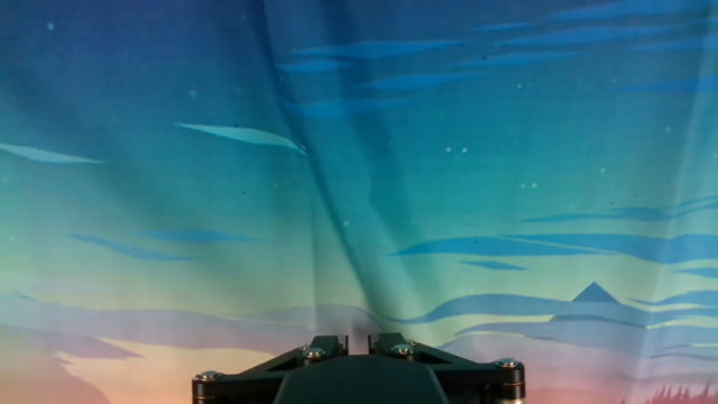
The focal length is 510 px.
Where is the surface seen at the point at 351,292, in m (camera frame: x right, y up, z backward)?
(-0.006, -0.046, -0.278)

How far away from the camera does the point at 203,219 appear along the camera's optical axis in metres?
0.260

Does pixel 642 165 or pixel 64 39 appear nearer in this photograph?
pixel 64 39

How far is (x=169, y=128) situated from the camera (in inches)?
9.63

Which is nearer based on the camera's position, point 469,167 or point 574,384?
point 469,167

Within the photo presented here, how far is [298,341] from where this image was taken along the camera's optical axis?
285 mm

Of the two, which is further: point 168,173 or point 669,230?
point 669,230

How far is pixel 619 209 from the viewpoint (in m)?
0.273

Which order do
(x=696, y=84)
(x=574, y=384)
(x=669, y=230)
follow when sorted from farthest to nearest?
(x=574, y=384), (x=669, y=230), (x=696, y=84)

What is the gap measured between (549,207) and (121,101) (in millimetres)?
220

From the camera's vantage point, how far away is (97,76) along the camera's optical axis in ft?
0.771

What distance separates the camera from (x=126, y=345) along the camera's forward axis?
279mm

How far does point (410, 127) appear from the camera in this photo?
25.1 centimetres

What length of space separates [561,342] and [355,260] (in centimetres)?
13.3

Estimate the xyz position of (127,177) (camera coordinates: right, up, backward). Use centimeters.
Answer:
(-11.6, 1.5, -25.1)

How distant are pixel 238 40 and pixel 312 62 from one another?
0.114 ft

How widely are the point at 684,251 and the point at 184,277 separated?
274 mm

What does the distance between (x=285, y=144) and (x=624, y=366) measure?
0.782 ft

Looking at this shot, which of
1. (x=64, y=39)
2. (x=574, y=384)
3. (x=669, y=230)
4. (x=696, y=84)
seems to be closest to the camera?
(x=64, y=39)

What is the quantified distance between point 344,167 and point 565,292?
0.474ft

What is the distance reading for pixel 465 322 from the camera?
289mm

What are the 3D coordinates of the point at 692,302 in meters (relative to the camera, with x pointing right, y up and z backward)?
(0.191, -0.054, -0.294)

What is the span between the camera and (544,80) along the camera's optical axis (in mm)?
249
